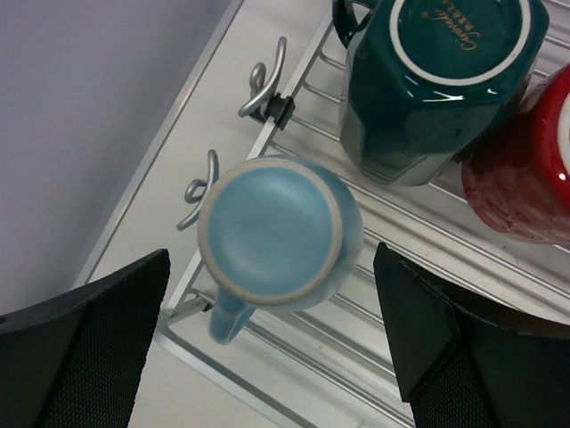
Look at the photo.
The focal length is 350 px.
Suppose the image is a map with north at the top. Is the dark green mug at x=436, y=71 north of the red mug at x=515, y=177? yes
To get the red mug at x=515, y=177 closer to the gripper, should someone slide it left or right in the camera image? left
